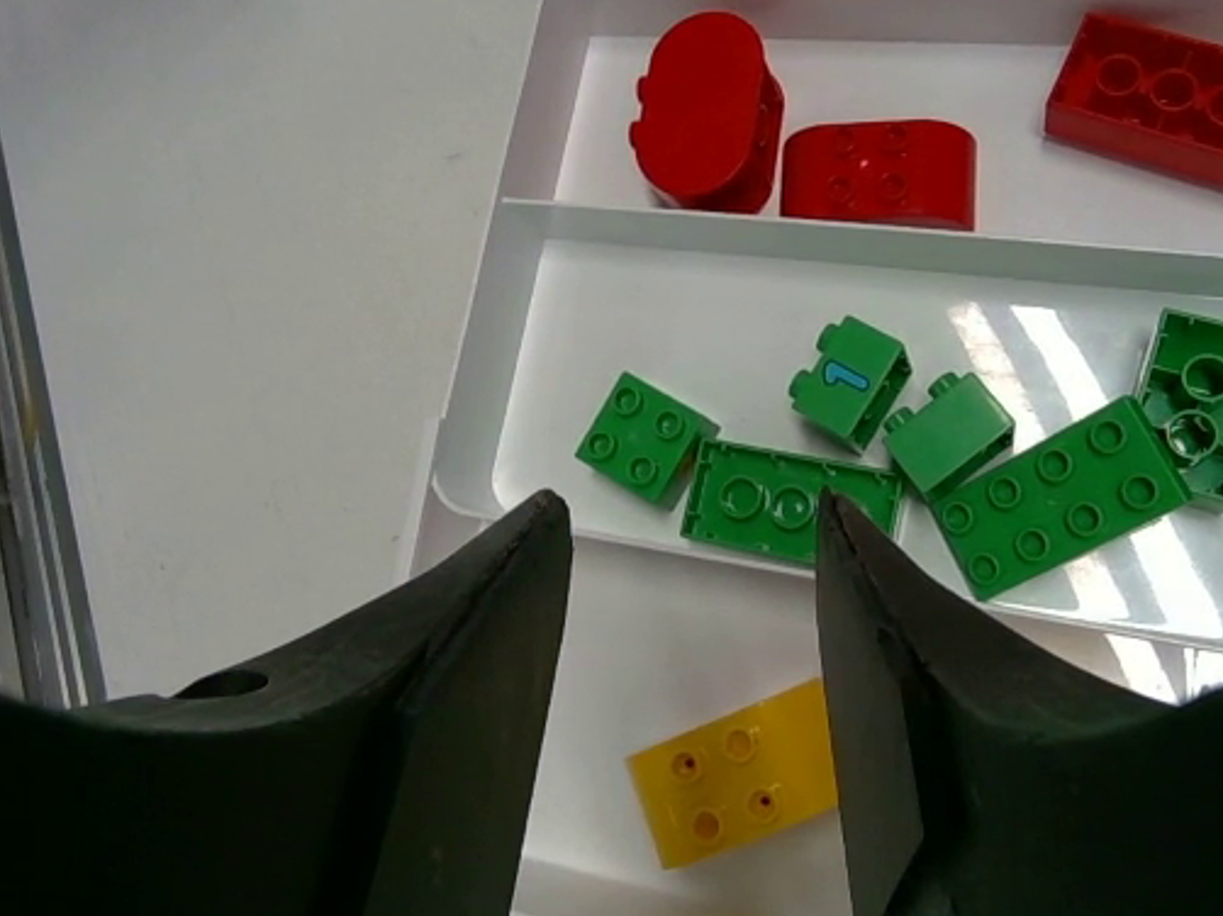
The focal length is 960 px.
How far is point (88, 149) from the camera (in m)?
0.419
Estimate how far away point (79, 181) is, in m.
0.417
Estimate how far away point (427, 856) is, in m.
0.081
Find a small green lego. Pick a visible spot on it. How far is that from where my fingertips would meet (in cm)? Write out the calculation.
Where the fingertips would meet: at (691, 515), depth ≈ 14.9 cm
Small green lego: at (846, 393), depth ≈ 27.0 cm
Forward = object depth - fingertip depth = 27.0 - 14.9 = 12.1 cm
Right of the fingertips ≈ 3.9 cm
Down from the fingertips ≈ -2.1 cm
Total distance = sqrt(forward^2 + right^2 + down^2) = sqrt(12.1^2 + 3.9^2 + (-2.1)^2) = 12.9 cm
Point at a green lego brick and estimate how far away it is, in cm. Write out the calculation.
Location: (1102, 478)
Opposite edges: (955, 555), (1160, 447)
Span in pixels = sqrt((1160 - 955)^2 + (555 - 447)^2) = 232 px
Physical span ≈ 6.3 cm
Distance = focal length * physical span / span in pixels = 960 * 6.3 / 232 = 26.1 cm
